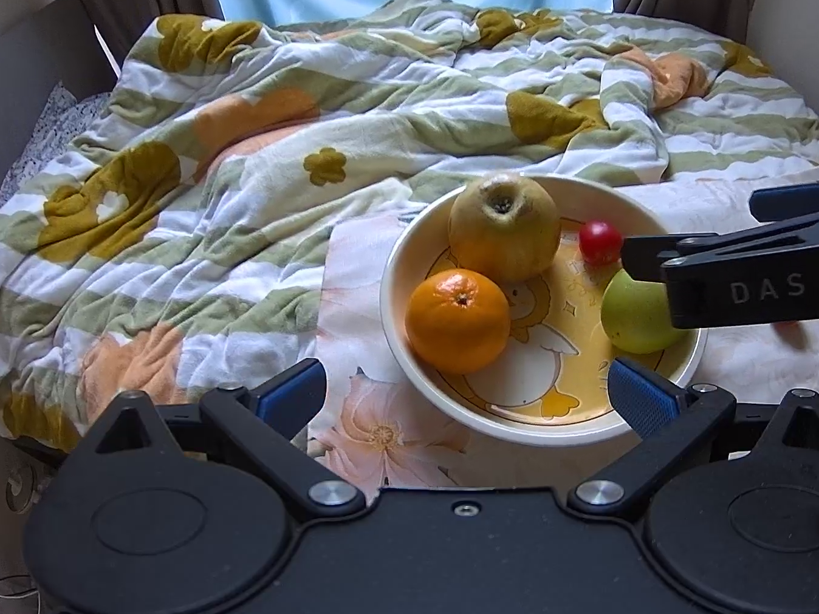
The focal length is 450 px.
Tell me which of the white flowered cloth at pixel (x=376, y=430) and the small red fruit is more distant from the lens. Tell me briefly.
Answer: Looks like the small red fruit.
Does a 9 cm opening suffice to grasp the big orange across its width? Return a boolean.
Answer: true
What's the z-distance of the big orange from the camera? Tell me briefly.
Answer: Maybe 22.9 cm.
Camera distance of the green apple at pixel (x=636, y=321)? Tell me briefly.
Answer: Looks like 23.1 cm.
